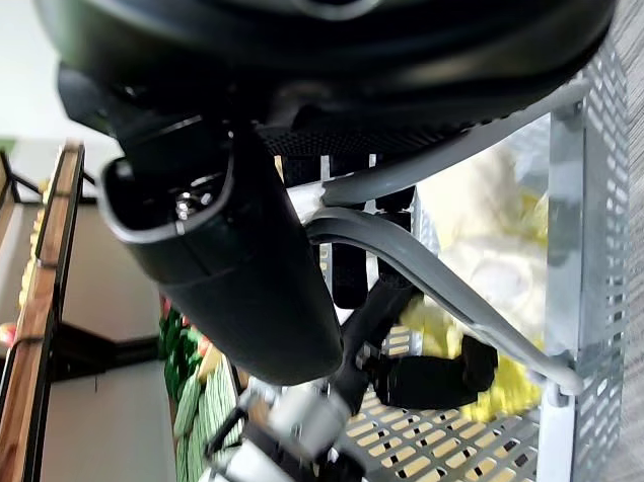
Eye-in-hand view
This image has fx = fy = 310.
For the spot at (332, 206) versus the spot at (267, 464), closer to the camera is the spot at (332, 206).
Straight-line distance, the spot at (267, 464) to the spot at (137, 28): 0.221 m.
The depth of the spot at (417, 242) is 0.108 m.
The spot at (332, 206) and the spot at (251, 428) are 0.171 m apart.
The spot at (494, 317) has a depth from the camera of 0.126 m.
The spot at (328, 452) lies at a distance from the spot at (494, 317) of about 0.151 m.
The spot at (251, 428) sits 0.194 m from the camera.
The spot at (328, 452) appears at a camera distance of 0.202 m.
